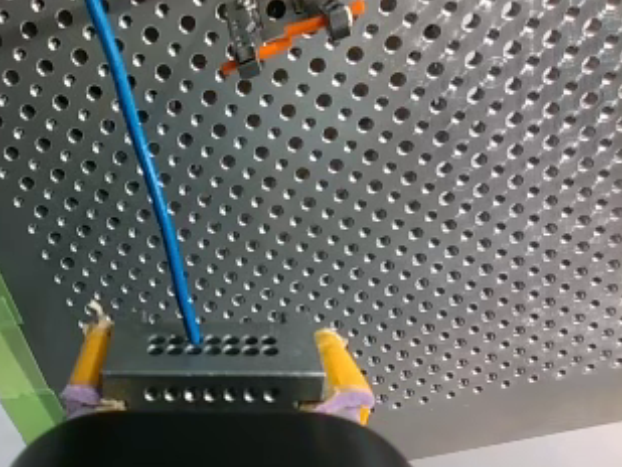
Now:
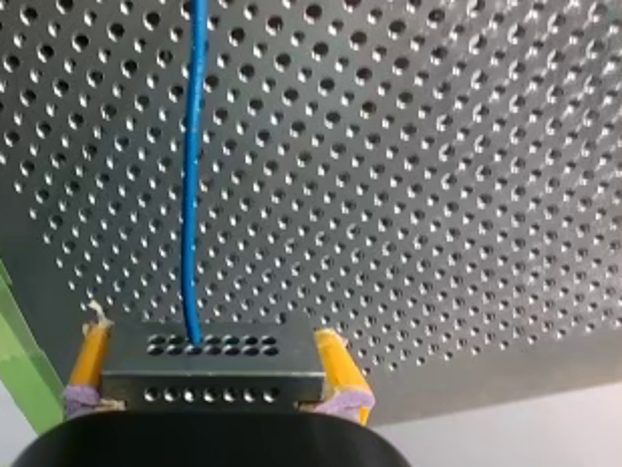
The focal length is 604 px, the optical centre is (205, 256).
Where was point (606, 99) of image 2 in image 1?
[601, 147]
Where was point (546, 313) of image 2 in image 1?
[546, 353]
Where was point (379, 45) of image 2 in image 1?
[380, 95]
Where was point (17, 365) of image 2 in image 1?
[25, 402]
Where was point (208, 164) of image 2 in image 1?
[215, 208]
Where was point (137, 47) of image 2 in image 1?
[148, 97]
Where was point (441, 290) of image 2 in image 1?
[443, 331]
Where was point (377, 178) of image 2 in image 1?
[379, 222]
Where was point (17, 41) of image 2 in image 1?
[33, 91]
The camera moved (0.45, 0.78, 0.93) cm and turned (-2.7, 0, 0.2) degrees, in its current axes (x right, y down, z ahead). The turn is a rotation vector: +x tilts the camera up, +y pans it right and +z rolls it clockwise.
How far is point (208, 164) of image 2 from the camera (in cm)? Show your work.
In image 1: (215, 208)
Lens distortion: small
With the camera's turn undone = (215, 208) rotated by (2.7, 0, -0.2) degrees = (215, 179)
Parallax in y = 179 − 164 = 15 px
Pixels from centre = 179 − 256 = -77 px
Depth = (focal length × move down − pixels from centre × move ahead) ÷ parallax = (604 × 0.78 − (-77) × 0.93) ÷ 15 = (471.12 − (-71.61)) ÷ 15 = 542.73 ÷ 15 = 36.2 cm
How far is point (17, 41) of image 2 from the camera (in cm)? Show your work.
In image 1: (33, 91)
Lens distortion: small
With the camera's turn undone = (33, 91) rotated by (2.7, 0, -0.2) degrees = (30, 61)
Parallax in y = 61 − 41 = 20 px
Pixels from centre = 61 − 256 = -195 px
Depth = (focal length × move down − pixels from centre × move ahead) ÷ parallax = (604 × 0.78 − (-195) × 0.93) ÷ 20 = (471.12 − (-181.35)) ÷ 20 = 652.47 ÷ 20 = 32.6 cm
